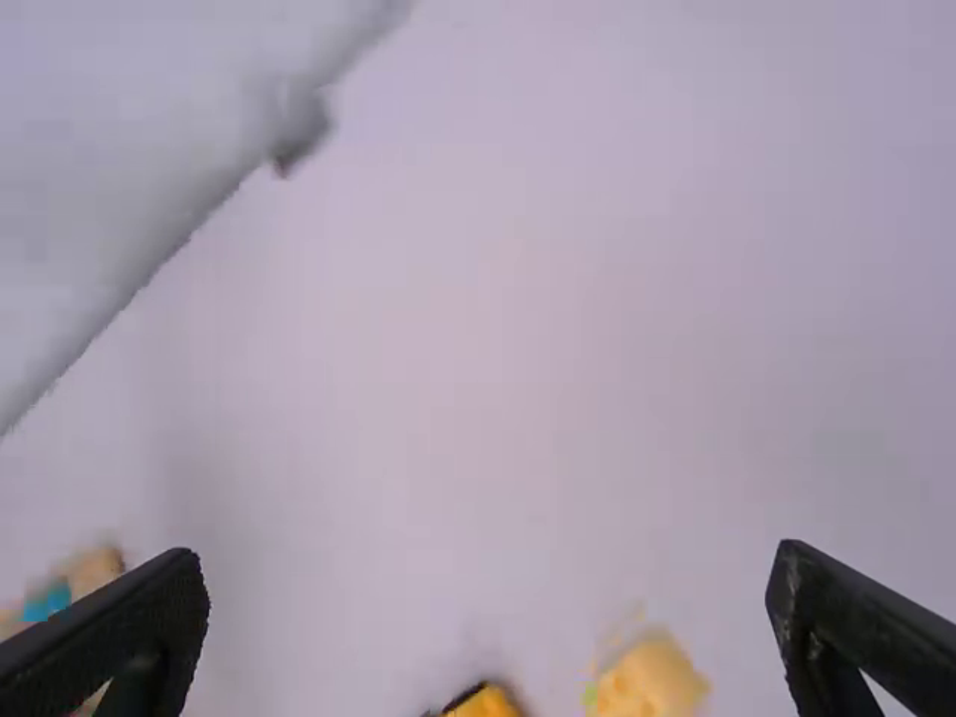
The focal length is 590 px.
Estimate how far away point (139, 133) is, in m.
0.41
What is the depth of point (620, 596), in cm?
28.5
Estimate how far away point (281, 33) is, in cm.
38.4
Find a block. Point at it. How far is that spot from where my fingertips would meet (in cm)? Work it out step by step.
Where the fingertips would meet: pixel (484, 580), depth ≈ 9.5 cm
Block: pixel (652, 681), depth ≈ 27.4 cm
Forward = object depth - fingertip depth = 27.4 - 9.5 = 17.9 cm
Right of the fingertips ≈ 8.0 cm
Down from the fingertips ≈ 11.4 cm
Distance = sqrt(forward^2 + right^2 + down^2) = sqrt(17.9^2 + 8.0^2 + 11.4^2) = 22.7 cm
